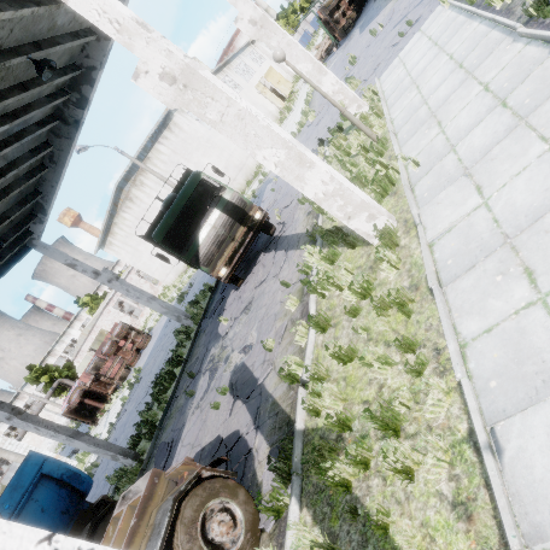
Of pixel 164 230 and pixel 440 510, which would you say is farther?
pixel 164 230

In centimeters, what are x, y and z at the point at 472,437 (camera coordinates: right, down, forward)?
(188, 154, 348)

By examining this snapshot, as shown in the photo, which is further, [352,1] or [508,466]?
[352,1]

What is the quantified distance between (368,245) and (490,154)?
2.72m

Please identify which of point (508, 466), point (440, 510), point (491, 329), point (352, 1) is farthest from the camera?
point (352, 1)

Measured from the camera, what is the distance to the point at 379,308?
571 centimetres

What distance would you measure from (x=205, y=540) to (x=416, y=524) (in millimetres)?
3182

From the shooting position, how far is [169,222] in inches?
528

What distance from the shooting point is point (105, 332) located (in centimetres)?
4651

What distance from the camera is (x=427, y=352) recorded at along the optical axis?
180 inches

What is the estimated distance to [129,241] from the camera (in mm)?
38660

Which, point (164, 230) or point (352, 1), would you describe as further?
point (352, 1)

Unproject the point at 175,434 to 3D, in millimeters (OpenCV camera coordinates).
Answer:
(-2989, 4923, 12229)

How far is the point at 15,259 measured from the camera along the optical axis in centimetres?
1752

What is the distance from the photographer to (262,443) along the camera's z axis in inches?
278

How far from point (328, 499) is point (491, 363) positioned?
2.66m

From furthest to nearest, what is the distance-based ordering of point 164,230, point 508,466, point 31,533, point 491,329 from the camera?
point 164,230 → point 491,329 → point 508,466 → point 31,533

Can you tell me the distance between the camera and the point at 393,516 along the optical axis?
3792 millimetres

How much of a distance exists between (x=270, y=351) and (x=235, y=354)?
8.70ft

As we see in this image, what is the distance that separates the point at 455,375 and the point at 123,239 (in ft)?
126

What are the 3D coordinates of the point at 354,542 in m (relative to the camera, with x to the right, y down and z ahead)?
(0.87, 2.89, 4.07)

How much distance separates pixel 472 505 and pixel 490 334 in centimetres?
166

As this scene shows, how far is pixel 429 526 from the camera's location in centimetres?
340
